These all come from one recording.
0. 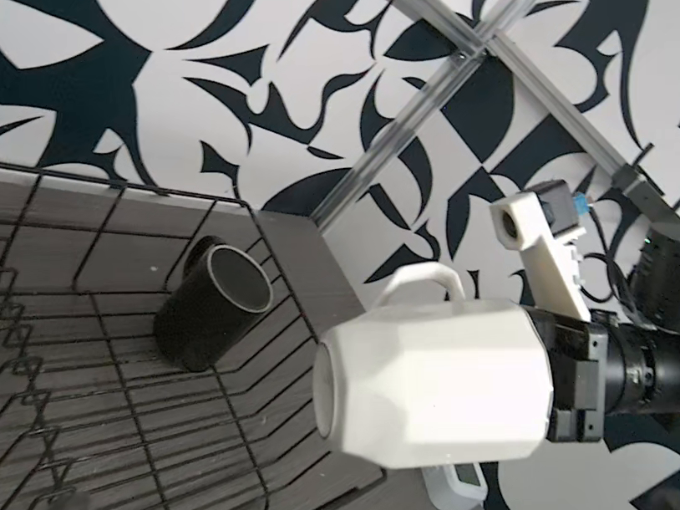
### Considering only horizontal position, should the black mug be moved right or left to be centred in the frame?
right

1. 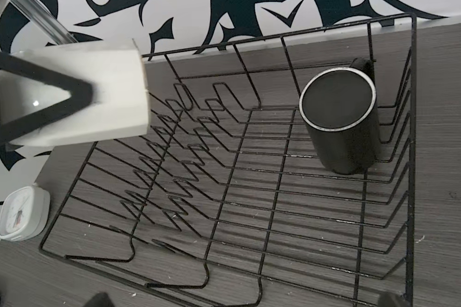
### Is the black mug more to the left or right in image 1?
right

